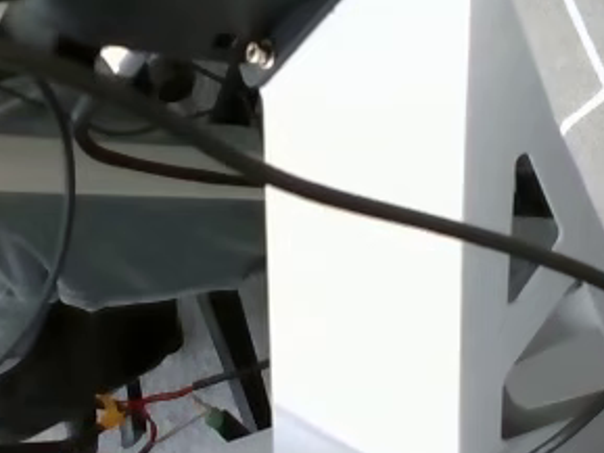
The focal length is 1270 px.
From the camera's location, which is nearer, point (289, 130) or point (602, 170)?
point (602, 170)

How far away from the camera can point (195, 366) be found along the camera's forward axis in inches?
101.60

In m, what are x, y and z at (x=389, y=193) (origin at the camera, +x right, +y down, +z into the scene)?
(0.041, -0.015, 0.591)

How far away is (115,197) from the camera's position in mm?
2089

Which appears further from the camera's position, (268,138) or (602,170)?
(268,138)

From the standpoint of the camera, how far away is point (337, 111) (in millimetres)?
601

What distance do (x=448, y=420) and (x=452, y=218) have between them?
0.126 m

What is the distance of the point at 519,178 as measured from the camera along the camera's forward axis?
60.4 cm

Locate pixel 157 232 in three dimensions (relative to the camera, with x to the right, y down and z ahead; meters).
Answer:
(-0.251, 0.011, 2.223)

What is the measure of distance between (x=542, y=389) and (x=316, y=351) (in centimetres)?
13.1

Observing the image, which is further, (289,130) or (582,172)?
(289,130)

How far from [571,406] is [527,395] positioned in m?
0.027

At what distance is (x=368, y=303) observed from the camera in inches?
25.67

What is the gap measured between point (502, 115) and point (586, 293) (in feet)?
0.675

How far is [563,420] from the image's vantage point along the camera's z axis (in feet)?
2.310

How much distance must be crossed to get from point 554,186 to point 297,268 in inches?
6.26

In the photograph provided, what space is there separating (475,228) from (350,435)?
193 mm

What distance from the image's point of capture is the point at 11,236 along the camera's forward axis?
85.17 inches

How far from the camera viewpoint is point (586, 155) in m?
0.453

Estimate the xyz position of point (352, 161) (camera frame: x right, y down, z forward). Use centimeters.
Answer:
(2.4, -3.0, 60.4)

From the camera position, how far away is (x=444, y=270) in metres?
0.595
